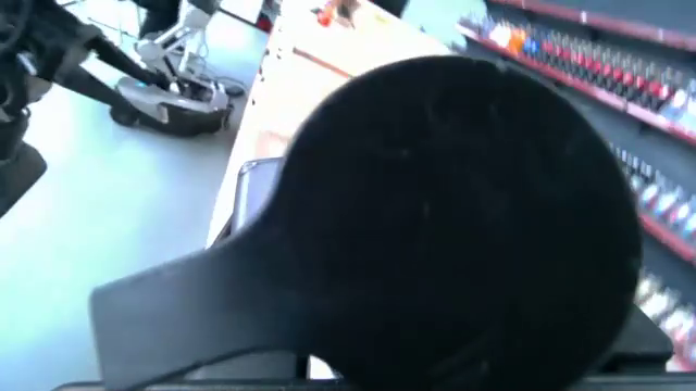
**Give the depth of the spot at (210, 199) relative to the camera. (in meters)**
1.873 m

